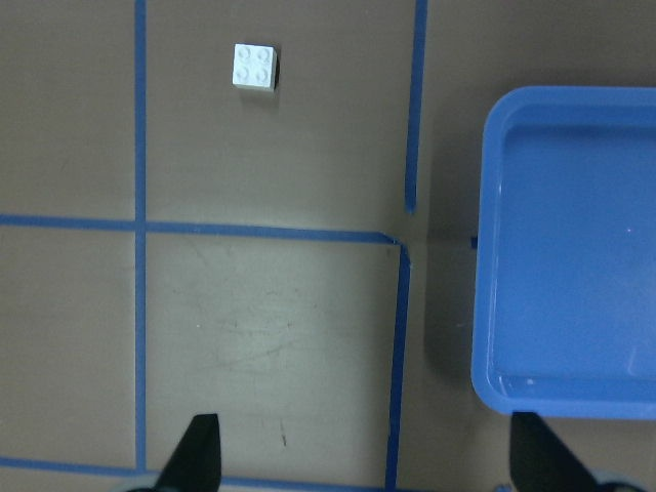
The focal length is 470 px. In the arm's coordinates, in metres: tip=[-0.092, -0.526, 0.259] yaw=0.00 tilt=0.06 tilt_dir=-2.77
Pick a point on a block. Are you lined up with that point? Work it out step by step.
Block: pixel (253, 69)
Spot straight below the gripper: (361, 273)
Offset right in the picture: about -0.090 m
Offset up in the picture: about 0.177 m
Picture right, in the arm's axes = (cos(yaw), sin(yaw)) = (cos(0.00), sin(0.00)) = (1.000, 0.000)
Picture up, in the arm's axes = (-sin(yaw), cos(yaw)) = (0.000, 1.000)
Move = offset right * picture right + offset up * picture up = -0.090 * (1.000, 0.000) + 0.177 * (0.000, 1.000) = (-0.090, 0.177) m
Target = tip + move = (-0.092, -0.526) + (-0.090, 0.177) = (-0.182, -0.349) m
Distance to move = sqrt((-0.090)^2 + 0.177^2) = 0.199 m
Lined up (within 0.02 m)? 0.199 >= 0.02, so no
